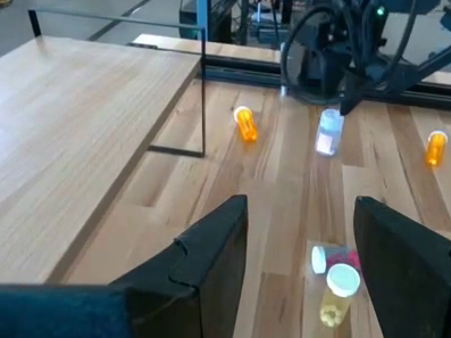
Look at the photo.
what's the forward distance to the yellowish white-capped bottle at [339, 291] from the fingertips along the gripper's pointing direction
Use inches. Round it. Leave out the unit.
6
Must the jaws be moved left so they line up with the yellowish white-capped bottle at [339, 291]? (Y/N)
N
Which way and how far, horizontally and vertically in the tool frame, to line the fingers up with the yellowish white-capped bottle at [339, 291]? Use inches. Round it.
right: 2 / down: 6
